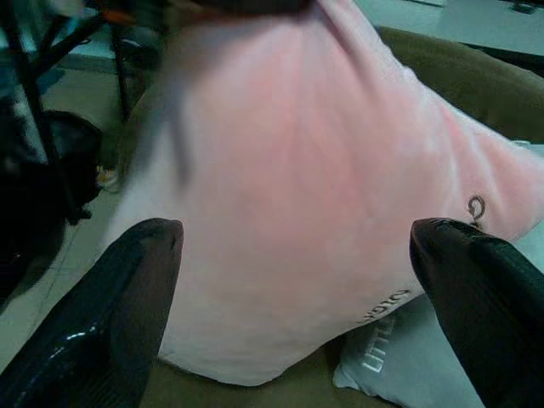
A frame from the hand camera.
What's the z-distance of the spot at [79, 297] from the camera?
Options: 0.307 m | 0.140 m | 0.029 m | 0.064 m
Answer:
0.064 m
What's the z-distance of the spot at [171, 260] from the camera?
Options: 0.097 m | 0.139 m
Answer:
0.097 m
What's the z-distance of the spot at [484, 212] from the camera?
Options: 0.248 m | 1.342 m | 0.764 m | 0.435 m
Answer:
0.248 m
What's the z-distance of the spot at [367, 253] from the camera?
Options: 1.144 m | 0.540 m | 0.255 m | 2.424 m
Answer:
0.255 m
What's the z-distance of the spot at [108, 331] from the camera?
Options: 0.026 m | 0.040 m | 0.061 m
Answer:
0.061 m
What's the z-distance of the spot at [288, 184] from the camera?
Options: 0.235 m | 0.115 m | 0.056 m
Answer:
0.235 m
